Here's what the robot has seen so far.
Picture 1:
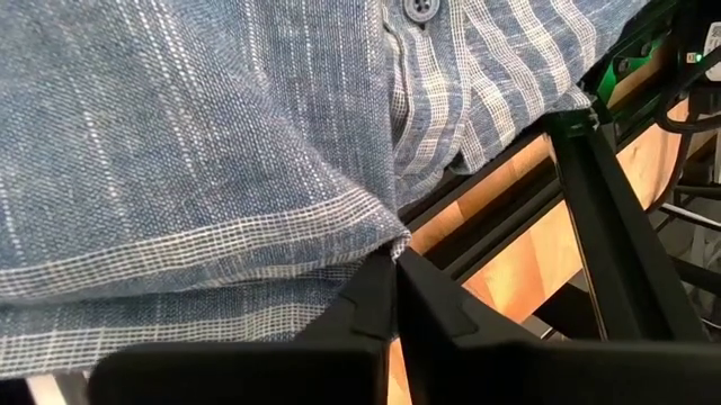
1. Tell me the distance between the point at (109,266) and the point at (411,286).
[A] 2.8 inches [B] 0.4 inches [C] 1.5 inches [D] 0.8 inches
A
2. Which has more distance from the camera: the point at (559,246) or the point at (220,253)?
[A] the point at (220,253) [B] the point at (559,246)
B
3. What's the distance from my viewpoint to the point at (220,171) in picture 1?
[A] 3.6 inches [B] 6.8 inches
A
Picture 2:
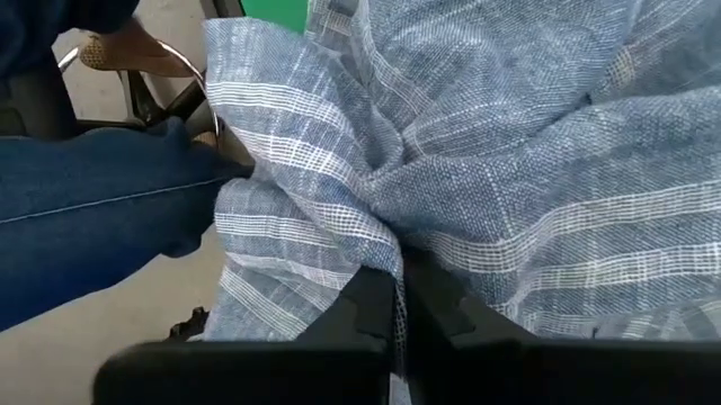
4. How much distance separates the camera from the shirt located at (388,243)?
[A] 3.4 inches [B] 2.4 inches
A
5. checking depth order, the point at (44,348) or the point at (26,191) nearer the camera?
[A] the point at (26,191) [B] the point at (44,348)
A
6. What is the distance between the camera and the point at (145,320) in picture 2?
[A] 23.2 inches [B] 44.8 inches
B
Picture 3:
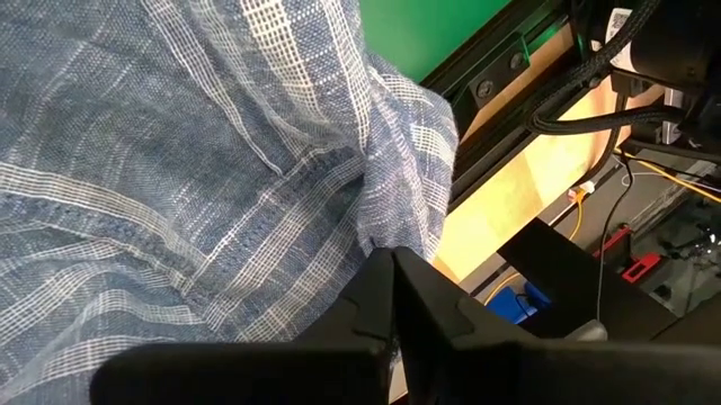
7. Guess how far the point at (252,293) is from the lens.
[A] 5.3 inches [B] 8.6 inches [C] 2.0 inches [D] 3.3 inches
A
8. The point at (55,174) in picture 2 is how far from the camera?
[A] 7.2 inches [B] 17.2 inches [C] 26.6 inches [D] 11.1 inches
D
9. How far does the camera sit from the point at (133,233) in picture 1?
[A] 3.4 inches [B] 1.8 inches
A
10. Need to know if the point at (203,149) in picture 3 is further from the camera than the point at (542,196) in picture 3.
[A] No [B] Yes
A
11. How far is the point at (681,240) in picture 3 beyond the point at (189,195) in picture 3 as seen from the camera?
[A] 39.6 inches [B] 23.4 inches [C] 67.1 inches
C
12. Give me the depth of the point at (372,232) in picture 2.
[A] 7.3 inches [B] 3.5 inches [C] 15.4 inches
B
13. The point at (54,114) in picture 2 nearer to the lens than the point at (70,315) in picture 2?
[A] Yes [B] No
A
